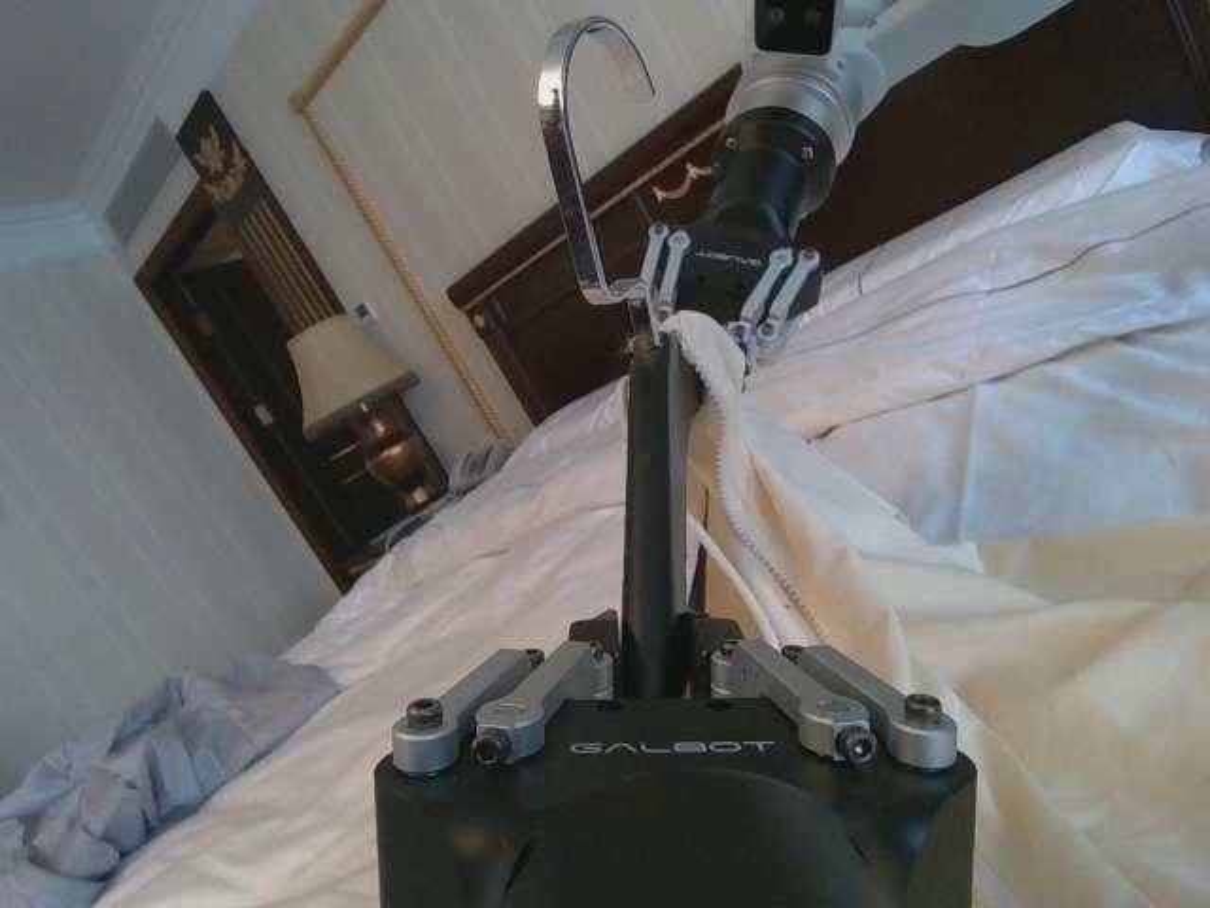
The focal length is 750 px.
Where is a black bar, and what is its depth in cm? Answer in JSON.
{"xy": [662, 379], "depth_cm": 27.1}
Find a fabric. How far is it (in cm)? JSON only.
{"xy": [110, 785], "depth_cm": 78.1}
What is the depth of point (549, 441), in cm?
197.1
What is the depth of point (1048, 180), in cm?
122.2
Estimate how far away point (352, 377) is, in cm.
246.4
